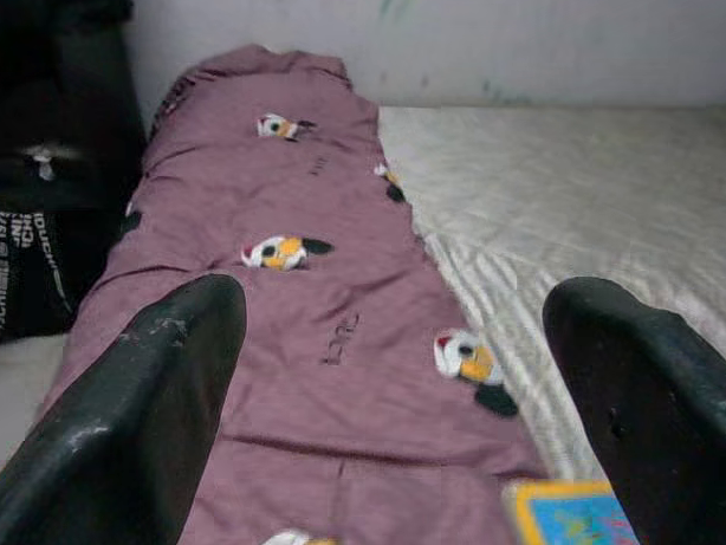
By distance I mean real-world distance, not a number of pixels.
<question>what is distance between the spot at pixel (299,125) and the spot at pixel (271,213)</question>
<answer>Roughly 36.1 cm.</answer>
<question>what is distance between the spot at pixel (519,429) and the spot at pixel (250,492)</question>
<answer>Roughly 26.6 cm.</answer>
<question>what is distance between the spot at pixel (361,255) and the spot at pixel (539,293)</question>
<answer>Roughly 26.5 cm.</answer>
<question>For this image, determine the depth of the spot at pixel (361,255).</question>
<answer>Roughly 70.9 cm from the viewpoint.</answer>
<question>What's the difference between how far the spot at pixel (519,429) is and how far the spot at pixel (250,492) is from the camera?</question>
<answer>Depth difference is 7.0 cm.</answer>
<question>How far from the camera would you say the spot at pixel (271,213) is?</question>
<answer>The spot at pixel (271,213) sits about 80.2 cm away.</answer>
<question>how far away is the spot at pixel (377,428) from the camera in this shot</question>
<answer>I'd say 46.8 cm.</answer>
